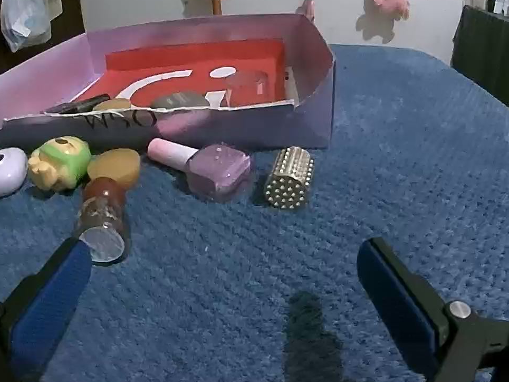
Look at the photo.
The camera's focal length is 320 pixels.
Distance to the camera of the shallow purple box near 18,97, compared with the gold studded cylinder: farther.
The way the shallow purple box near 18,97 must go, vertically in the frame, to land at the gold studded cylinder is down.
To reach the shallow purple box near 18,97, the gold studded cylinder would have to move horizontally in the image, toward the left.
